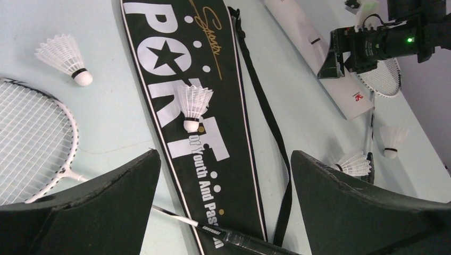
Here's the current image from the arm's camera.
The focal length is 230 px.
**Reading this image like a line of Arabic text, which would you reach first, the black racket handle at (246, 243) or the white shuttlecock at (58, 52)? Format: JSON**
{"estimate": "the black racket handle"}

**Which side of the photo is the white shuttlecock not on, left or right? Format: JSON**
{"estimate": "right"}

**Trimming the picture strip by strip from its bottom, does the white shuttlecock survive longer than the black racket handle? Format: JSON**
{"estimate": "yes"}

